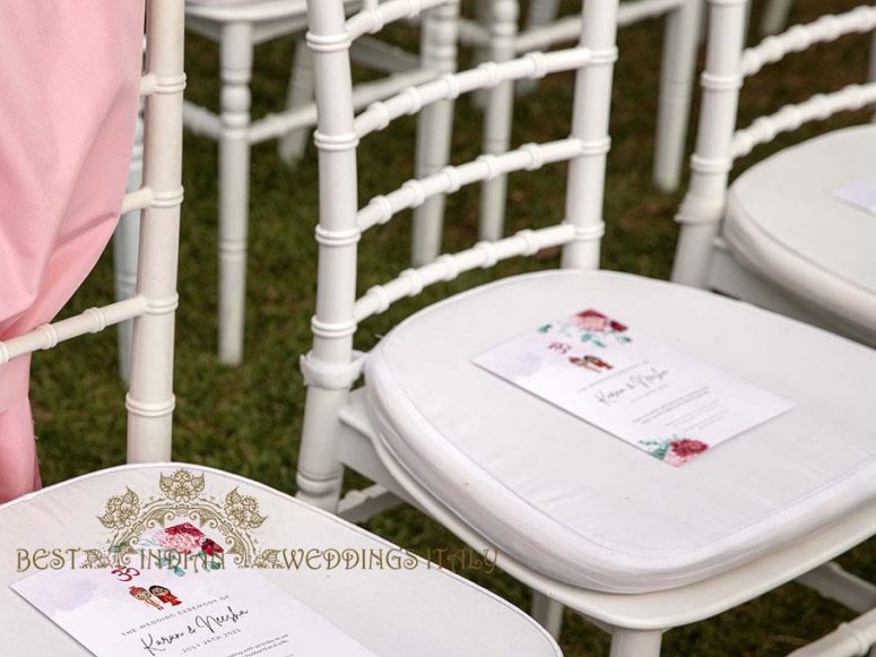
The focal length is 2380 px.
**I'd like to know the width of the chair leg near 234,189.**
0.03 metres

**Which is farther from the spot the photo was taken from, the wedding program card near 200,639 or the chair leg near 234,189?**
The chair leg

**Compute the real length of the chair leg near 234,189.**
0.41 metres

